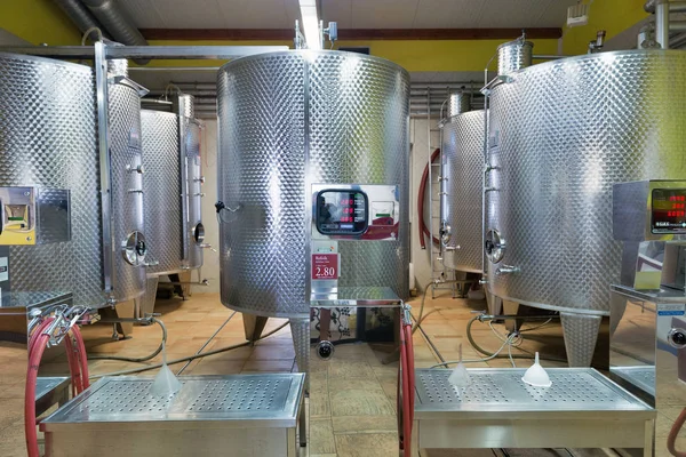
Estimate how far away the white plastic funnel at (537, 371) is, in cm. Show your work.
Edges: (536, 351), (536, 387)
Real size ≈ 14.9 cm
Apparent size = 387 − 351 = 36 px
Focal length ≈ 430 px
Depth = focal length × real size / apparent size = 430 × 14.9 / 36 = 178.0 cm
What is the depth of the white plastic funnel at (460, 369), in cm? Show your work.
Edges: (462, 344), (450, 383)
Real size ≈ 17.6 cm
Apparent size = √((462 − 450)² + (383 − 344)²) = 41 px
Depth = focal length × real size / apparent size = 430 × 17.6 / 41 = 184.6 cm
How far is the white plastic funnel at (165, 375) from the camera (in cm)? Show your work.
Edges: (164, 342), (152, 394)
Real size ≈ 21.0 cm
Apparent size = √((164 − 152)² + (394 − 342)²) = 53 px
Depth = focal length × real size / apparent size = 430 × 21.0 / 53 = 170.4 cm
